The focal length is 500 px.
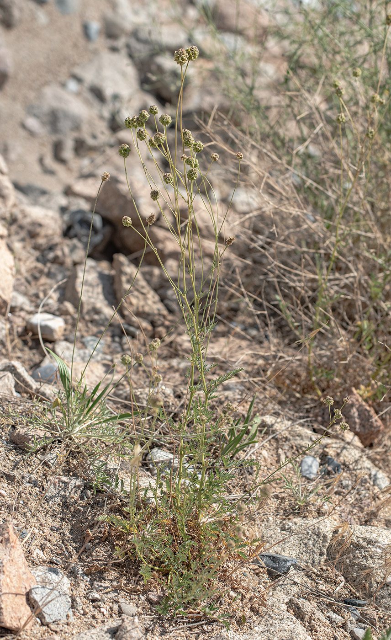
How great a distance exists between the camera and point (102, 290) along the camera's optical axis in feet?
10.3

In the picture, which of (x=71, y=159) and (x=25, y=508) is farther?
(x=71, y=159)

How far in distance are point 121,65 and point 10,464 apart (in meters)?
4.47

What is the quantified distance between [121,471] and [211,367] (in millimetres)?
664

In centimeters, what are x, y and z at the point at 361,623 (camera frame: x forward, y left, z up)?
(166, -55, -102)

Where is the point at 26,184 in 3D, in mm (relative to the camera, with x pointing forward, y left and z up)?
(4113, 1403, 1122)

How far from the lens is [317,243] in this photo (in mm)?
3094

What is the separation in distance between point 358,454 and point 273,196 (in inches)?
72.0

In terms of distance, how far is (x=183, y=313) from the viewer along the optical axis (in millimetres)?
1552

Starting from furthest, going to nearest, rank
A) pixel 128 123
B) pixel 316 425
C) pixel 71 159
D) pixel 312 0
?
pixel 71 159 > pixel 312 0 > pixel 316 425 > pixel 128 123

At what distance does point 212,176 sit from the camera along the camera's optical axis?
3756 mm

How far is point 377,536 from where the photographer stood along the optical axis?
189 cm

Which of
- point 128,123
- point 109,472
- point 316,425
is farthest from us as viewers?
point 316,425

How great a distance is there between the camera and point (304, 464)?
2.28 m

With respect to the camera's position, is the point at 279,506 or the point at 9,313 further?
the point at 9,313

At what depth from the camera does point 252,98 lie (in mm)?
3193

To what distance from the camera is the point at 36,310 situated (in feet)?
9.82

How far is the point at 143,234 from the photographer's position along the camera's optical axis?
350 cm

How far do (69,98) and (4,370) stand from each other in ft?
11.2

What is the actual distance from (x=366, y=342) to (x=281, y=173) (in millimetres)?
1276

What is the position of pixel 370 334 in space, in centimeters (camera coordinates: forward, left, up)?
(268, -94, -8)

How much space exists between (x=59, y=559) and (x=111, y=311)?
1.64 metres

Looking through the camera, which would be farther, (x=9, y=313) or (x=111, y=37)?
(x=111, y=37)
